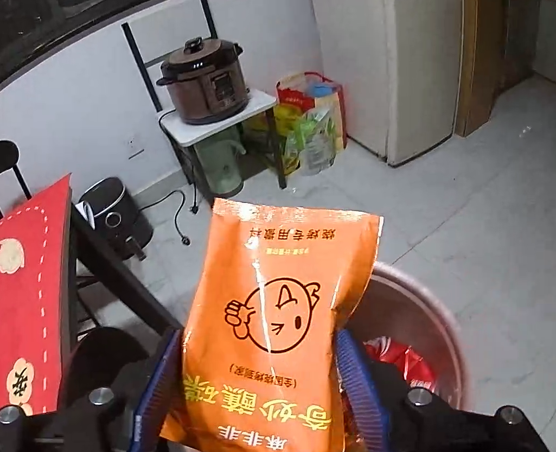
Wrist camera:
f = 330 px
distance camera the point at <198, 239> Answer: 135.4 cm
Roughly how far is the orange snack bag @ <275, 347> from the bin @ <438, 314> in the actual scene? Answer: 22.2 cm
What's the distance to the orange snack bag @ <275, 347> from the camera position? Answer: 10.5 cm
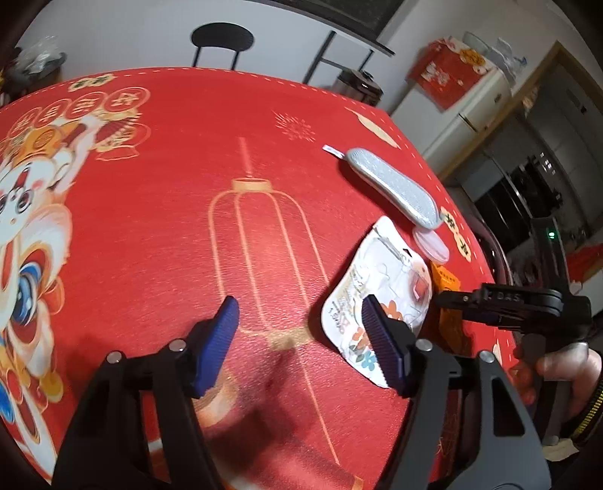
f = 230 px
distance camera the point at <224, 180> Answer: 20.6 cm
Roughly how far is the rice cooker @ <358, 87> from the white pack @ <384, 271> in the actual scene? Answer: 114.0 cm
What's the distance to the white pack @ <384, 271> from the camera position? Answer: 21.5 cm
